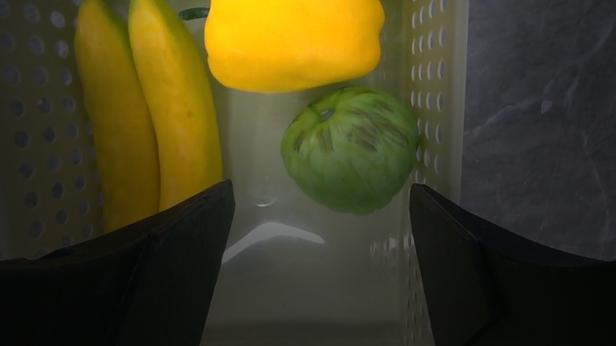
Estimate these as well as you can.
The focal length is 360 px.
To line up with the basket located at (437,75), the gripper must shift right.
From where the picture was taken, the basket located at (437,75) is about 0.169 m away.
